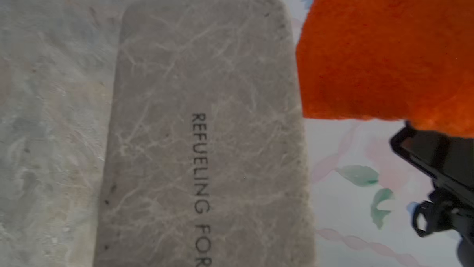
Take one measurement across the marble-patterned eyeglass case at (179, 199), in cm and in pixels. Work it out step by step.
Physical size ≈ 6.2 cm
Edge pixels: (100, 199), (308, 199)
Size in the image = 308 − 100 = 208 px
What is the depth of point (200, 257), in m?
0.072
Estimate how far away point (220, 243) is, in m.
0.073
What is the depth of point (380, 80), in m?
0.168
